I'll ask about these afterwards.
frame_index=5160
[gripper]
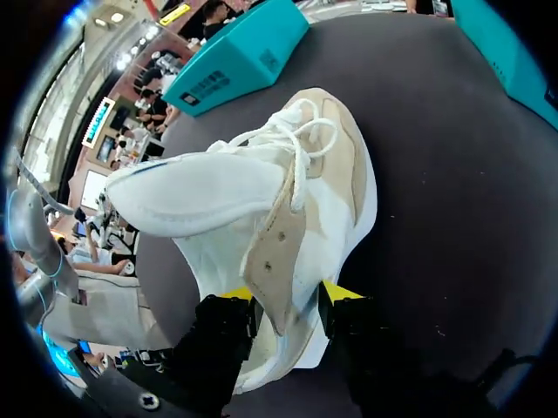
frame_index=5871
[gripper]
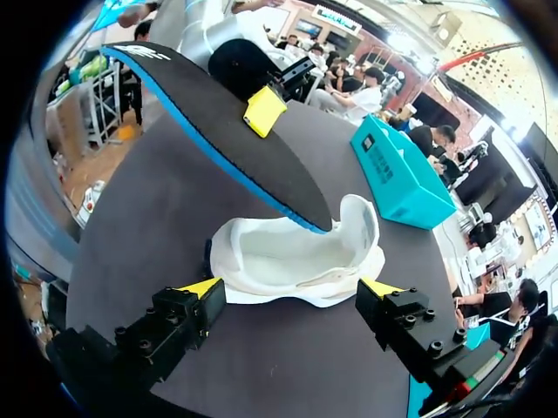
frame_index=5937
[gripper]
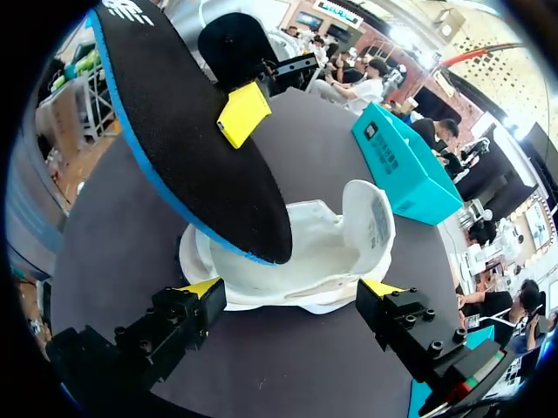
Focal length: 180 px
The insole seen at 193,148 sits six centimetres from the camera.
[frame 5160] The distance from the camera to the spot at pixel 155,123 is one hundred ninety-two centimetres.
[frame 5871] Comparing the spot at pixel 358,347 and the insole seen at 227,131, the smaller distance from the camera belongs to the insole seen at 227,131.
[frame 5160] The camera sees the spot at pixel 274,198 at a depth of eight centimetres.
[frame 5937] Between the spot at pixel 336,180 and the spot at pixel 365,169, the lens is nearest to the spot at pixel 336,180.
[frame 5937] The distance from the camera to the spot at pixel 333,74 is two hundred thirteen centimetres.
